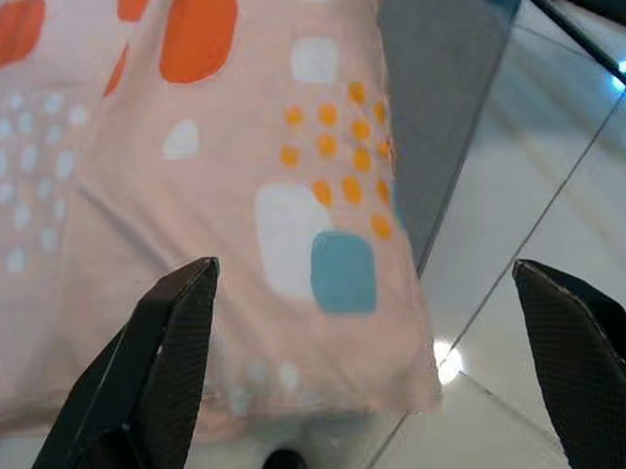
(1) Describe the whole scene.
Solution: A pale pink fabric printed with rounded orange, white, yellow-orange and teal shapes fills much of the view, lying beside a grey surface. Glossy pale floor tiles with dark seams and bright light reflections show on the right and along the bottom. Two dark gripper fingers reach in from the lower left and lower right.
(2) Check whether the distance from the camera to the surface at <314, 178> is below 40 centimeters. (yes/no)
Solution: Yes
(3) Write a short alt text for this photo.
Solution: A pale pink cloth with orange, white and teal shapes hangs over a grey surface above a shiny tiled floor, with dark gripper fingers in the foreground.
